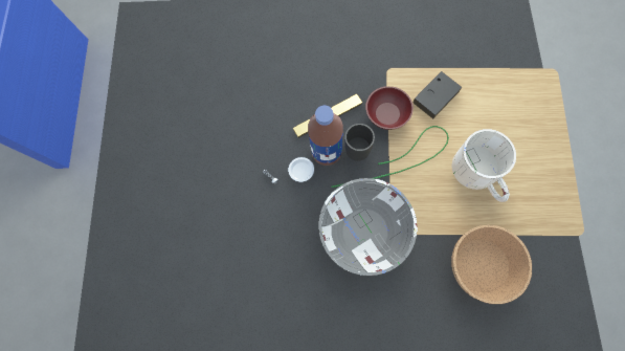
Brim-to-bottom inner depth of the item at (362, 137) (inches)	2
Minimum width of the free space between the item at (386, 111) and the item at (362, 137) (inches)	1
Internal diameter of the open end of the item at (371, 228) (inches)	6
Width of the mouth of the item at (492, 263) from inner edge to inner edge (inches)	5
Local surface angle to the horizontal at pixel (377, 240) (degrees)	0
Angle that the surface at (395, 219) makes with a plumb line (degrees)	48
